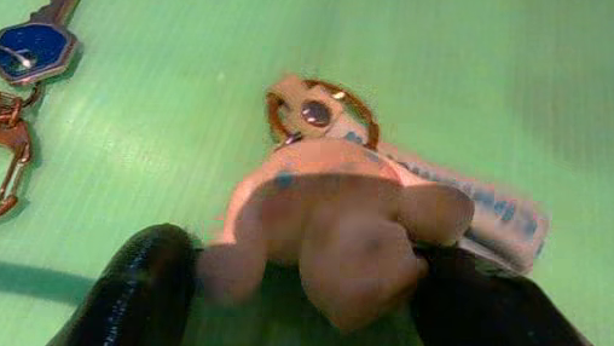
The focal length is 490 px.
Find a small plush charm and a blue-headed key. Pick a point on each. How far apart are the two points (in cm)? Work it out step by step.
Small plush charm: at (328, 208), depth ≈ 9.5 cm
Blue-headed key: at (40, 39), depth ≈ 12.2 cm
Difference across the image ≈ 8.1 cm
Depth difference = 12.2 − 9.5 = 2.7 cm
Distance = √(difference across the image² + depth difference²) = √(8.1² + 2.7²) = 8.5 cm
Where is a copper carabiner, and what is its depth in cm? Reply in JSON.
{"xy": [5, 130], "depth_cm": 10.9}
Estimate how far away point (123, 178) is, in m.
0.111
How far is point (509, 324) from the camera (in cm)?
7.0
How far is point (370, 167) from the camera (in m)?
0.097
